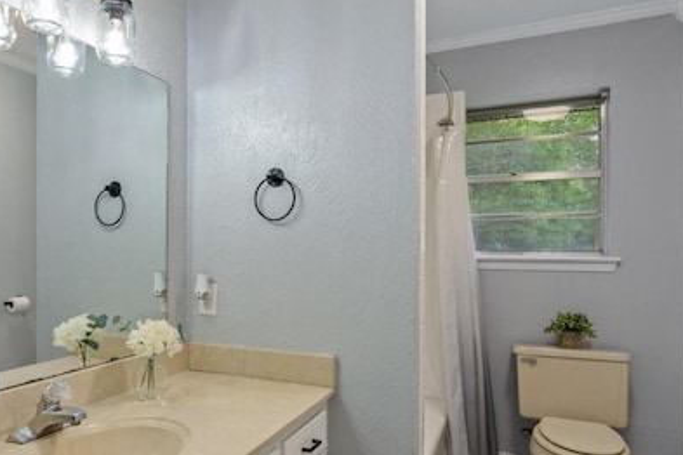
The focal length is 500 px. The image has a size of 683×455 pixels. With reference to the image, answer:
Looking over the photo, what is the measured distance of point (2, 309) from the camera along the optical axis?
1181 mm

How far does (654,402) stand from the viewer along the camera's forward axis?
2895 millimetres

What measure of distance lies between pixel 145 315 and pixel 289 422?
0.68 m

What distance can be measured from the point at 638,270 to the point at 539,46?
1345 mm

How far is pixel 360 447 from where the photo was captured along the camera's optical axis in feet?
5.47

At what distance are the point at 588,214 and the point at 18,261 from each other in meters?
2.92

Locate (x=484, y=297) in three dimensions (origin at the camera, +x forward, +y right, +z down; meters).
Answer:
(3.14, 0.81, 0.42)

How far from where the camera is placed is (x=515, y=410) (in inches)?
121

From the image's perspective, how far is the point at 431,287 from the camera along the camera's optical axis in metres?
2.90

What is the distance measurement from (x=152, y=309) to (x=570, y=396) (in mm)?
2206

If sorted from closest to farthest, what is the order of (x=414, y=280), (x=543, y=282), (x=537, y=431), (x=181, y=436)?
(x=181, y=436) < (x=414, y=280) < (x=537, y=431) < (x=543, y=282)

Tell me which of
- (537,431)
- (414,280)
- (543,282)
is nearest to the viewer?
(414,280)

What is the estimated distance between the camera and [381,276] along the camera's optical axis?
1.67 metres

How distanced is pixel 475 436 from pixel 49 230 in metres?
2.51

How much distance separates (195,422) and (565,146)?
2.70m

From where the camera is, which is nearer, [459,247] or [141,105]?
[141,105]

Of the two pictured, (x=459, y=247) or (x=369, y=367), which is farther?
(x=459, y=247)

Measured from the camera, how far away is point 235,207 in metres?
1.82

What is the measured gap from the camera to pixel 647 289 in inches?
115

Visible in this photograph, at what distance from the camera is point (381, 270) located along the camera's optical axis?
1.67 m

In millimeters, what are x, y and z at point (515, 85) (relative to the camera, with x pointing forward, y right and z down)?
(3160, 975, -817)

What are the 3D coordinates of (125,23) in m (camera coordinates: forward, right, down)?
(1.47, -0.66, -0.63)

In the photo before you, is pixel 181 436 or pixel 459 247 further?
pixel 459 247
